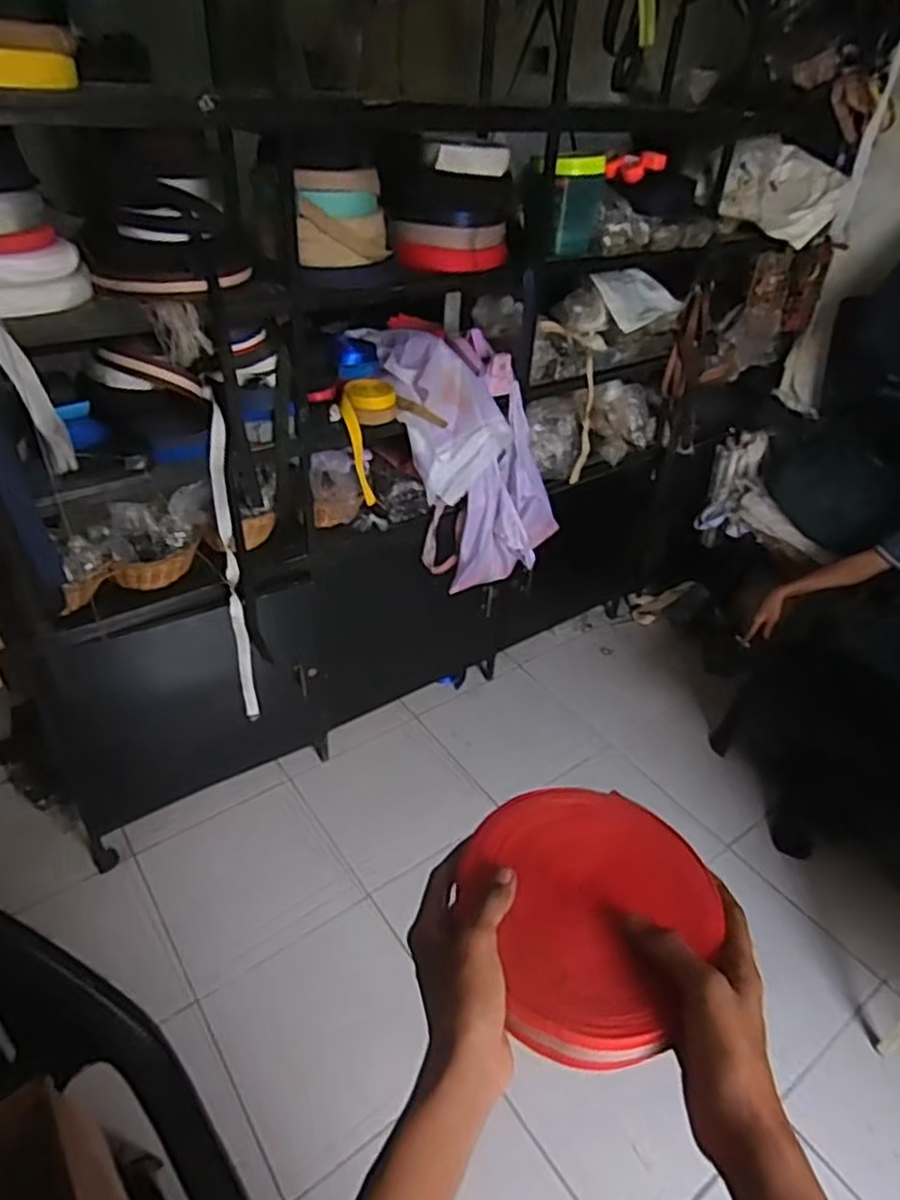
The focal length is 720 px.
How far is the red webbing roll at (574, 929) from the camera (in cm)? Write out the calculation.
Edges: (590, 789), (590, 1071)
Physical size ~ 18.4 cm
Size in pixels = 1071 - 789 = 282 px
Depth = focal length * physical size / size in pixels = 720 * 18.4 / 282 = 47.0 cm
